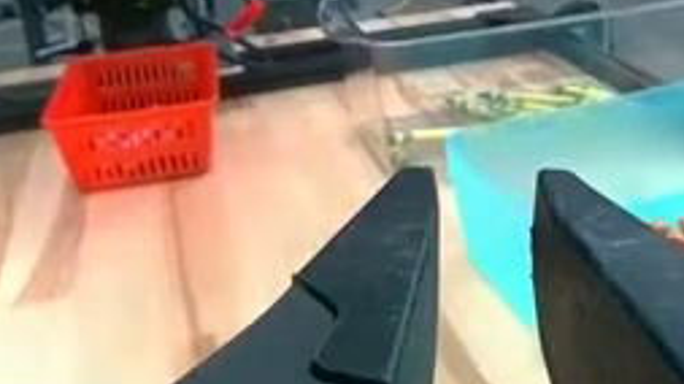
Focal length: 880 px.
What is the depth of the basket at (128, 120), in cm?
55.5
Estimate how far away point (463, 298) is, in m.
0.439
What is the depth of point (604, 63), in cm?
73.7
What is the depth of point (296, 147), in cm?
63.7
